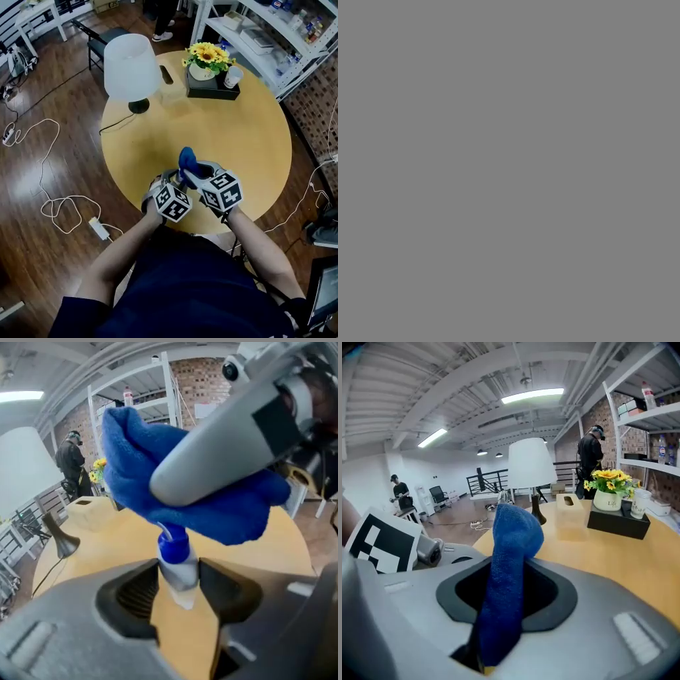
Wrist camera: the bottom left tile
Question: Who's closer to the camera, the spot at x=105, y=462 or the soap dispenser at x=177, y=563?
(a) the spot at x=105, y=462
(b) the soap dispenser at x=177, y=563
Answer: (b) the soap dispenser at x=177, y=563

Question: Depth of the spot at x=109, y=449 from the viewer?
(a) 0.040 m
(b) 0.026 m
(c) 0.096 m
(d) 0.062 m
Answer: (d) 0.062 m

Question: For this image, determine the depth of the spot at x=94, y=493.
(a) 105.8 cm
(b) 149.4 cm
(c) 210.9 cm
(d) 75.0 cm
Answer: (b) 149.4 cm

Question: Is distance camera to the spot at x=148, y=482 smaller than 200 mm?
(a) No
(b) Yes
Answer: (b) Yes

